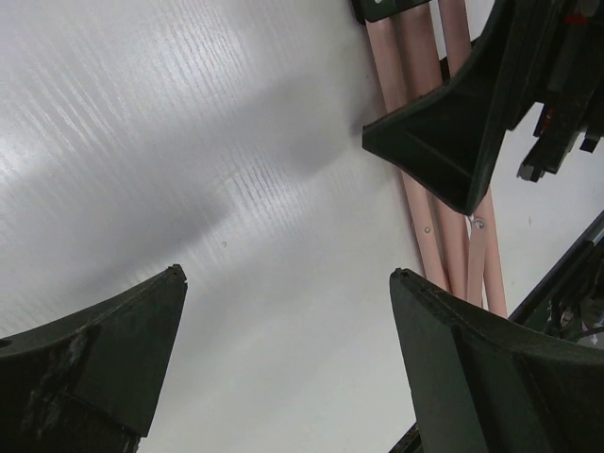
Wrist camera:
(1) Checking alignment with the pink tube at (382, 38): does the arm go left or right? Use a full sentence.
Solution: Aligning the TCP with the pink tube at (382, 38) requires a shift to the right.
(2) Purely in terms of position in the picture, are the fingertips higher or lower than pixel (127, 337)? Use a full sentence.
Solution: In the picture, the fingertips appear higher than pixel (127, 337).
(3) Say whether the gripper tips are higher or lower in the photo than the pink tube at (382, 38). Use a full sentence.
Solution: The gripper tips are lower in the photo.
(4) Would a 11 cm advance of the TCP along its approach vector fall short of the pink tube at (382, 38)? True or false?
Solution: True
